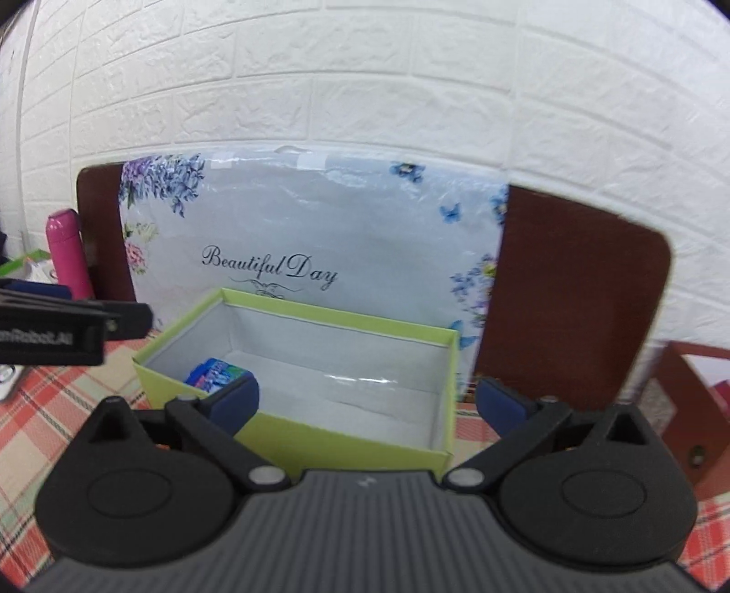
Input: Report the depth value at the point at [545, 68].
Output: 0.24 m
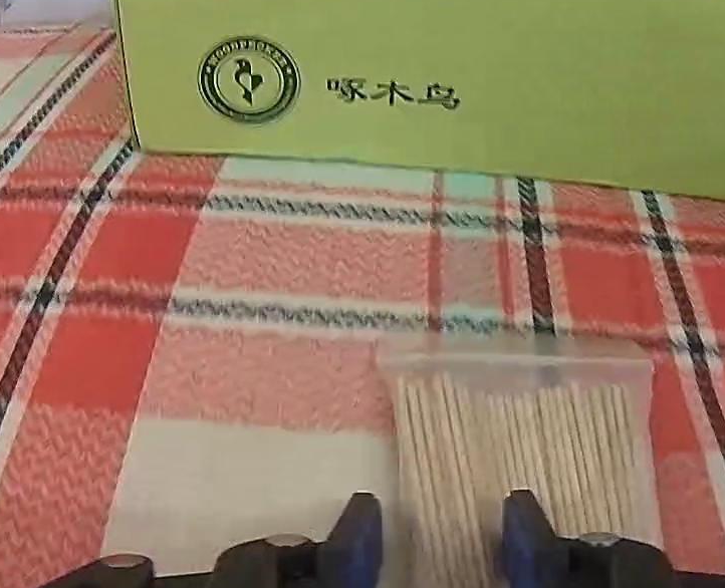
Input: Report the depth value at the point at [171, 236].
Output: 0.24 m
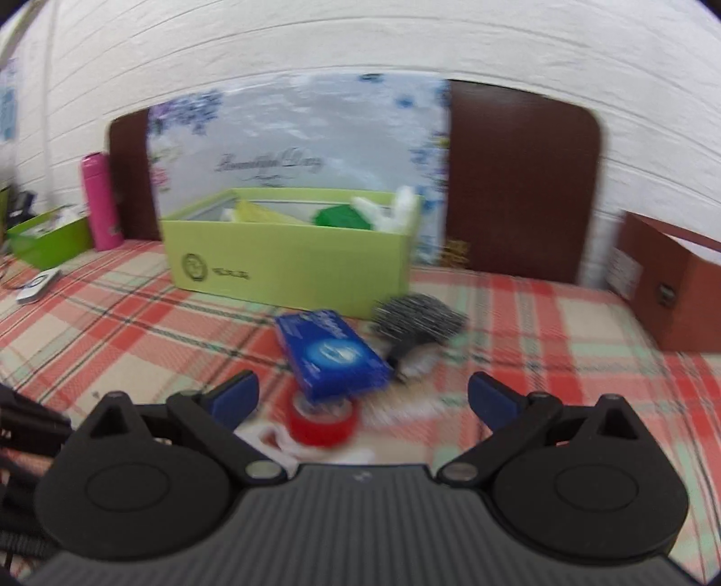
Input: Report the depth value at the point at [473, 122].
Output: 0.35 m
